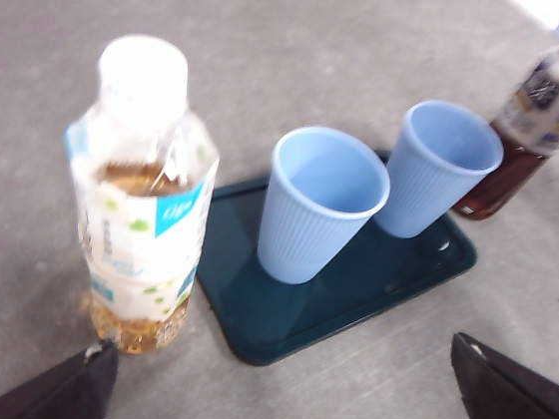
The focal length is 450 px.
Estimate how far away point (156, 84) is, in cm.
16.1
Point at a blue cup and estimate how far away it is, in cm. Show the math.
Pixel: (328, 187)
Edge pixels: (258, 248), (360, 143)
Apparent size = √((360 − 258)² + (248 − 143)²) = 146 px
True size ≈ 11.5 cm
Depth = focal length × true size / apparent size = 450 × 11.5 / 146 = 35.4 cm
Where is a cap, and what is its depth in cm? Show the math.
Pixel: (142, 67)
Edge pixels: (142, 35), (142, 126)
Apparent size = 126 − 35 = 91 px
True size ≈ 3.4 cm
Depth = focal length × true size / apparent size = 450 × 3.4 / 91 = 16.8 cm
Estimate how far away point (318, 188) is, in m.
0.37
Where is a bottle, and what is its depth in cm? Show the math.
Pixel: (144, 157)
Edge pixels: (77, 202), (213, 182)
Apparent size = √((213 − 77)² + (202 − 182)²) = 137 px
True size ≈ 5.8 cm
Depth = focal length × true size / apparent size = 450 × 5.8 / 137 = 19.1 cm
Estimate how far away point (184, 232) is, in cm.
20.9
